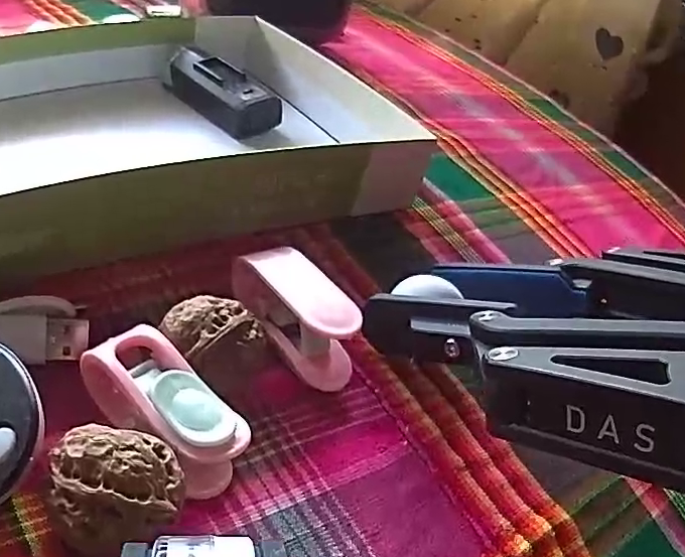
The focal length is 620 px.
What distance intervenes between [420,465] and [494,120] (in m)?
0.30

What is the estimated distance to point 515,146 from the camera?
1.238 feet

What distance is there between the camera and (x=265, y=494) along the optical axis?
0.15m

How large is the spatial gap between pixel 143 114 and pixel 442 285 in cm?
16.8

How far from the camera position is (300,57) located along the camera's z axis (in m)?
0.31

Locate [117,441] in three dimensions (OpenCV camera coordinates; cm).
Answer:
(-4.5, 3.2, 11.5)

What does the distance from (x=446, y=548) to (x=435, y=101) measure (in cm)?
31.0

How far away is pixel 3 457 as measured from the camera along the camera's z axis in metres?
0.11

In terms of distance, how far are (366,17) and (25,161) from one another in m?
0.40

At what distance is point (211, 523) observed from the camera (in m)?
0.14

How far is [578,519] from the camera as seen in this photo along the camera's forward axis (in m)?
0.17

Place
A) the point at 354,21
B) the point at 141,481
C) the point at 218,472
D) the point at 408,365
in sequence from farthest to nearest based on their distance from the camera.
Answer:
the point at 354,21
the point at 408,365
the point at 218,472
the point at 141,481

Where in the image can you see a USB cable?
[0,326]

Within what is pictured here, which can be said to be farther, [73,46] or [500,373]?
[73,46]

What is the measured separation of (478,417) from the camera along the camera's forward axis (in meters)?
0.19

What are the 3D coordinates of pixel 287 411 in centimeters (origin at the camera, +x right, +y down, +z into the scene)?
(-1.5, 3.7, 16.8)

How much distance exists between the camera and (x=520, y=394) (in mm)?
127

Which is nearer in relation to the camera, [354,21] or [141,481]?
[141,481]
